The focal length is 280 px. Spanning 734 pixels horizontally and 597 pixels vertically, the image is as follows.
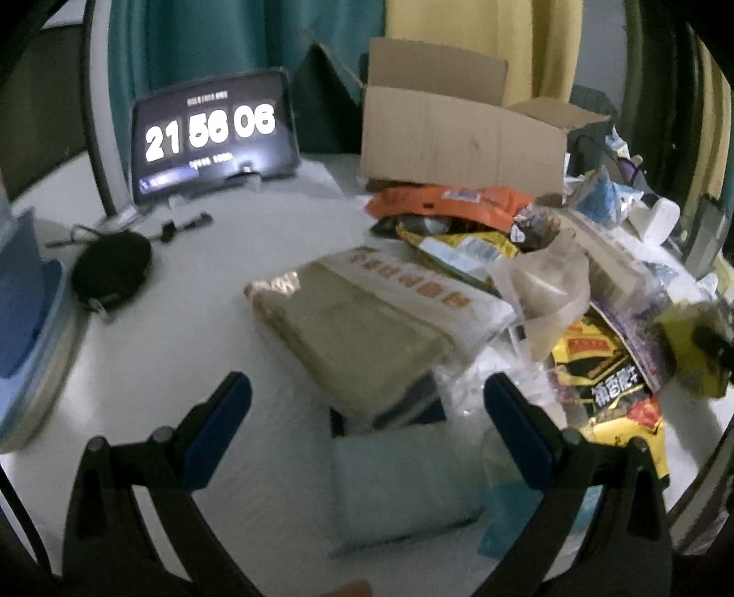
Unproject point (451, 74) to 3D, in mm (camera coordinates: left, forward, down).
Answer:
(-156, 381, -408)

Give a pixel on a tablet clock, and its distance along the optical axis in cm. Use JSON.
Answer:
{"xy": [211, 133], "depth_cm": 29.1}

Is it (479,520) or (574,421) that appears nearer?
(479,520)

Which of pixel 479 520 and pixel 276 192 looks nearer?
pixel 479 520

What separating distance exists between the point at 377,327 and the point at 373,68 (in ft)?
1.62

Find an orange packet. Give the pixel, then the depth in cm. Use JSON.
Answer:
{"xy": [450, 206], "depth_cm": 21.3}

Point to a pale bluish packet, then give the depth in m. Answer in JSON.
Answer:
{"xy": [404, 481], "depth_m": 0.103}

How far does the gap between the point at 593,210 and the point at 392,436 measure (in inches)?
11.86

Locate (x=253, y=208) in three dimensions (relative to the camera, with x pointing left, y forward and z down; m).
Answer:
(0.126, 0.287, -0.099)

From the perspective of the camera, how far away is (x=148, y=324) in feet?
0.51

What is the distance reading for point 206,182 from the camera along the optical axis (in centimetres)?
30.4

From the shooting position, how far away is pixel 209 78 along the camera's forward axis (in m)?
0.26

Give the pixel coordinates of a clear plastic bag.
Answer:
(550, 285)

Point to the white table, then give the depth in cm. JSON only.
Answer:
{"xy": [183, 345], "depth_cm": 14.8}

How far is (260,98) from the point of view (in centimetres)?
30.7

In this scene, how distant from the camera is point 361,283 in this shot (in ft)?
0.48

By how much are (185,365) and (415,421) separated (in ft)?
0.43

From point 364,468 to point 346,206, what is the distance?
10.09 inches

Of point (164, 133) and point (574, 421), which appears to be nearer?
point (574, 421)

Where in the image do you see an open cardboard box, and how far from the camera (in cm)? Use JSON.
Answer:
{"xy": [458, 133], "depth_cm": 25.9}

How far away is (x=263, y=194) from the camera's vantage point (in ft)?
1.04

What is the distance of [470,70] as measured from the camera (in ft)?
1.21

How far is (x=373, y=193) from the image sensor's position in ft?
1.07
